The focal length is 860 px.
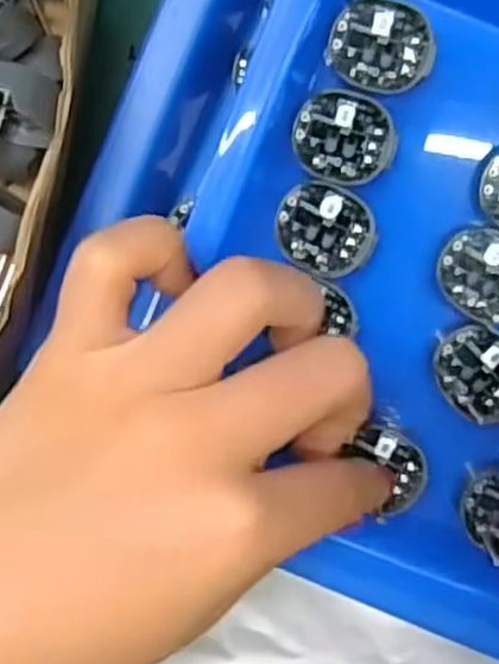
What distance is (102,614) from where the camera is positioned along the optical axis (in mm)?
187

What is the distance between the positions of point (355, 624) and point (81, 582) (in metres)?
0.174

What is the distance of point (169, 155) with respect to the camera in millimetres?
257

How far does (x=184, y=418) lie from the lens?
189mm

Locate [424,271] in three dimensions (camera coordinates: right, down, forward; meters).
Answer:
(0.052, -0.018, 0.254)

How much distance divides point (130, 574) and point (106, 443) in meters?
0.028

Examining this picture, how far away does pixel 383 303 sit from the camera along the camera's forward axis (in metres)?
0.257

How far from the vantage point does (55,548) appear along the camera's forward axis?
189mm

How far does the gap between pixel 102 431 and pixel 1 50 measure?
12.0 cm

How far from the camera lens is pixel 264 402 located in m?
0.194

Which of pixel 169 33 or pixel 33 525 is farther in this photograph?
pixel 169 33

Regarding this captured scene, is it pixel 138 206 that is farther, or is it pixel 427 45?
pixel 138 206

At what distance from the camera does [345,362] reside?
20.2 cm

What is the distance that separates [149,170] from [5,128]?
0.141ft

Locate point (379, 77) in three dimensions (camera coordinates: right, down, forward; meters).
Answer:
(0.036, -0.071, 0.236)

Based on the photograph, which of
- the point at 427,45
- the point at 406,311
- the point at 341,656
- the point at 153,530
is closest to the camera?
the point at 153,530

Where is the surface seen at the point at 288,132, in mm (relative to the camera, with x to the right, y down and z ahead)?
(11, -56, 239)

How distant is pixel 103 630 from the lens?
18.7cm

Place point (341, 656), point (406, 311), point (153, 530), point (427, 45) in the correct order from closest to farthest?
point (153, 530) → point (427, 45) → point (406, 311) → point (341, 656)

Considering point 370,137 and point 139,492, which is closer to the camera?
point 139,492

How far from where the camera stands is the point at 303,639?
32.8cm

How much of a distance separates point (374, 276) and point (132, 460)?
0.333 feet

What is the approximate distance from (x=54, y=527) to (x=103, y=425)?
0.94 inches
